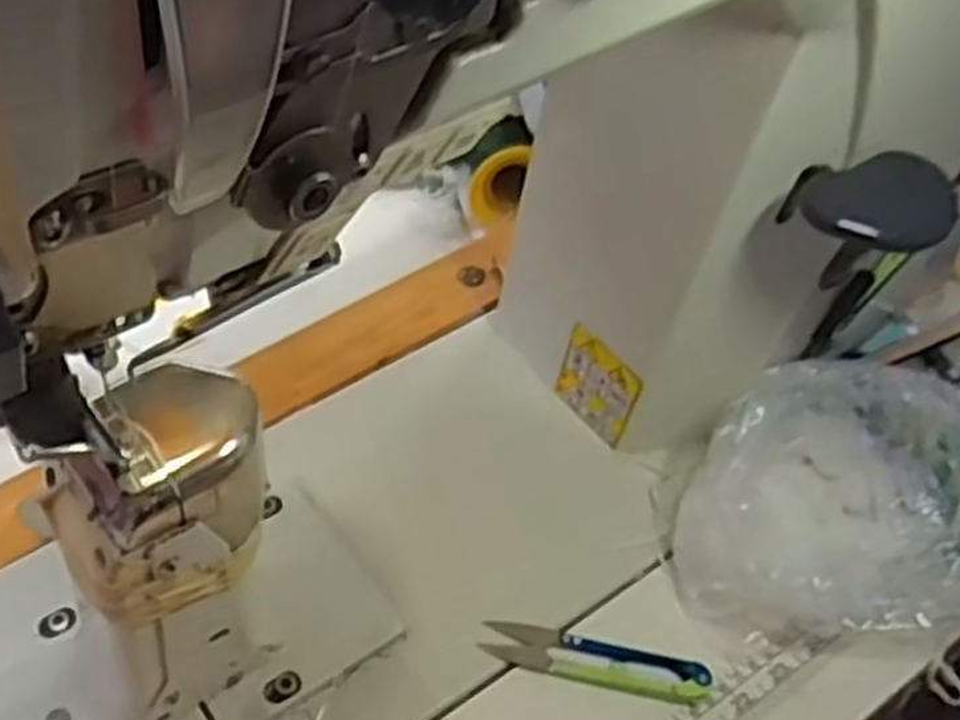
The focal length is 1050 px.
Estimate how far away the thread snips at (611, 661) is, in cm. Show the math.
Opposite edges: (479, 644), (710, 695)
Actual size: about 11.1 cm
Size in pixels = sqrt((710 - 479)^2 + (695 - 644)^2) = 237 px
Distance from the camera = focal length * actual size / size in pixels = 1050 * 11.1 / 237 = 49.2 cm
